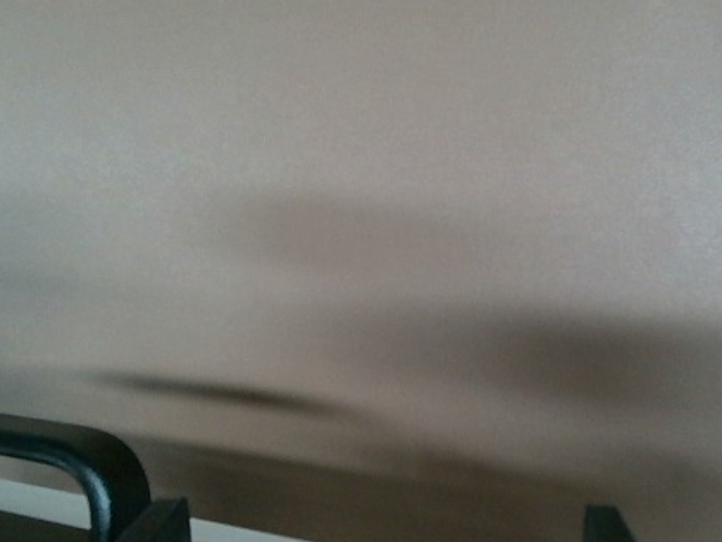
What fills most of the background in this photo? A plain, dull greyish-beige surface fills most of the view.
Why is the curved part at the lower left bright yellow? It isn't yellow; the curved part at the lower left is black.
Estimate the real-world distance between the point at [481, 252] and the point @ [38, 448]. 17.4 centimeters.
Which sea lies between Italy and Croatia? The Adriatic Sea lies between Italy and Croatia.
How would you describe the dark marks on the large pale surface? Soft, blurry dark smudges
